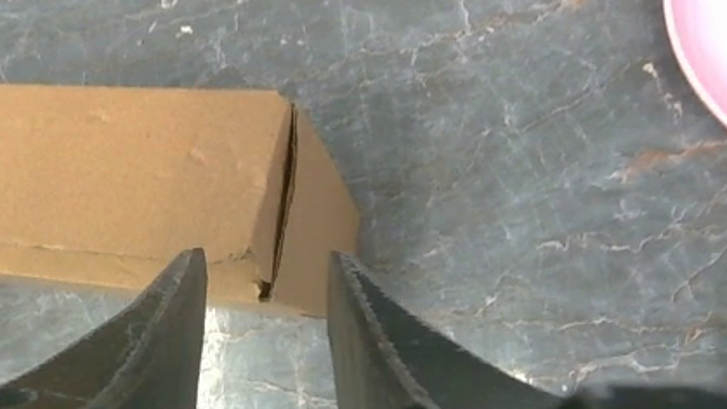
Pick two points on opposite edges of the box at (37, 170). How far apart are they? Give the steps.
Real size ≈ 6.3 cm
Edges: (24, 278), (48, 87)
Size in the image = √((48 - 24)² + (278 - 87)²) = 193 px
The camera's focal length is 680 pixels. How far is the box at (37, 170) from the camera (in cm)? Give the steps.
Depth = focal length × real size / size in the image = 680 × 6.3 / 193 = 22.2 cm
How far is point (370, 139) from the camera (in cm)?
38.4
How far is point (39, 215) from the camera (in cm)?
20.7
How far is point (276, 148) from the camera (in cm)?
20.4
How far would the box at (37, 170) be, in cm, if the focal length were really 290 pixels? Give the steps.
Depth = focal length × real size / size in the image = 290 × 6.3 / 193 = 9.5 cm
